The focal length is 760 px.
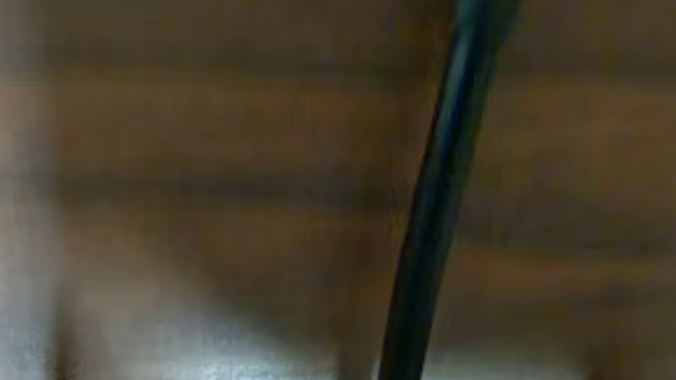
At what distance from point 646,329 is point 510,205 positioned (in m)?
0.024

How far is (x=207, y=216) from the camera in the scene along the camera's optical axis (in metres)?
0.092

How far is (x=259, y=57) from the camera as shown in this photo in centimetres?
8.7

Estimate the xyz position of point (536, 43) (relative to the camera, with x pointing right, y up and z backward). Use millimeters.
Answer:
(22, 16, -87)

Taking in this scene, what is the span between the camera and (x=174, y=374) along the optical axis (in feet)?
0.318

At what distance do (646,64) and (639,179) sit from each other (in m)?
0.013

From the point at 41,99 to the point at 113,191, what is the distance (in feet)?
0.045

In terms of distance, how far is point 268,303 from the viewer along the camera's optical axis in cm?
9.4

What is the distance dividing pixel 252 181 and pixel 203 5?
0.021 metres

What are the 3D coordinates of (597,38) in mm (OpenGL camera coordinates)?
(29, 17, -86)

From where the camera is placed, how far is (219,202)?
0.300ft

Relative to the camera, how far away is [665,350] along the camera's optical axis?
0.095 meters

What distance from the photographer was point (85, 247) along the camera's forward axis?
0.093m

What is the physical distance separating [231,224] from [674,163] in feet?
0.172

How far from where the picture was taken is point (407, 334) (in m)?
0.092

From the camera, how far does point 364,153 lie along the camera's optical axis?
9.0 cm

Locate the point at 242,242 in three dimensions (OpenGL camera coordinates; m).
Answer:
(-0.012, -0.007, -0.093)

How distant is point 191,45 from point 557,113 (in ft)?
0.139
